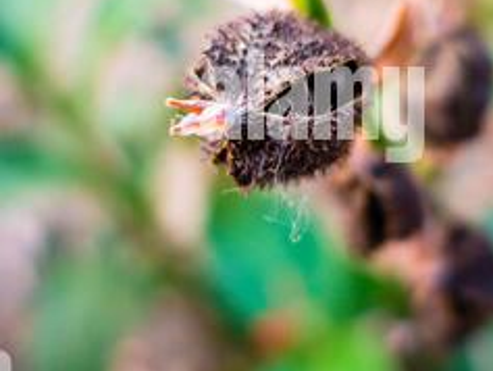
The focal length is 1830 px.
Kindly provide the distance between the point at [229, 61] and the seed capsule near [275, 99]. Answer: 0.009 meters
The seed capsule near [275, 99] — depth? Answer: 0.240 meters
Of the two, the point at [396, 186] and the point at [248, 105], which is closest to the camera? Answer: the point at [248, 105]
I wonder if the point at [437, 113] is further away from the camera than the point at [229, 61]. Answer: yes
